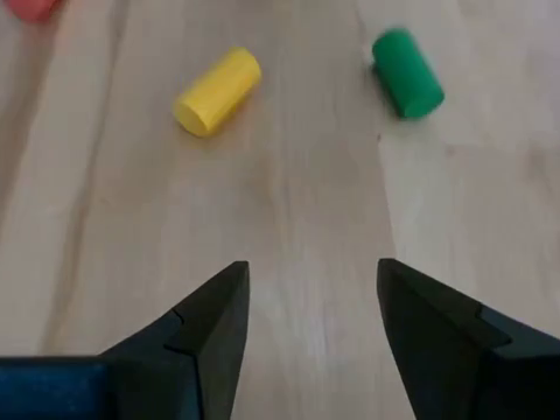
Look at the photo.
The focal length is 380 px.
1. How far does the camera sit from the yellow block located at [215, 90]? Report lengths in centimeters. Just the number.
23.9
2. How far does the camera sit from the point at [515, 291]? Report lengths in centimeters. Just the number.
23.2
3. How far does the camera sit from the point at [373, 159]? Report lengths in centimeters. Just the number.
26.3
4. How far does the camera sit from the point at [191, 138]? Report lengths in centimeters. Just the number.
25.5
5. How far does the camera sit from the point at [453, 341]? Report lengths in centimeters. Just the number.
6.6
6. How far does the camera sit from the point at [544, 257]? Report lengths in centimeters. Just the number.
24.4
